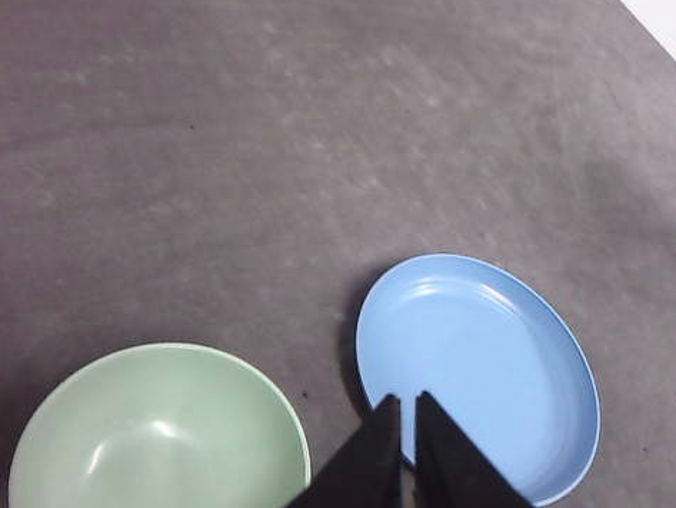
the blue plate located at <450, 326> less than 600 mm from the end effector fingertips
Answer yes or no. yes
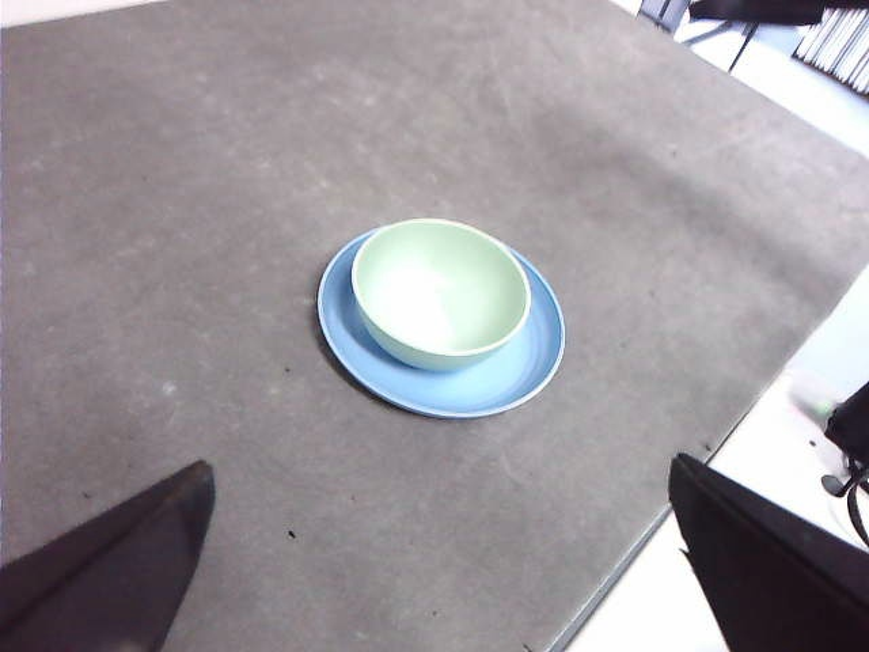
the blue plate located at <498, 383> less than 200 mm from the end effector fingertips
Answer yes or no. no
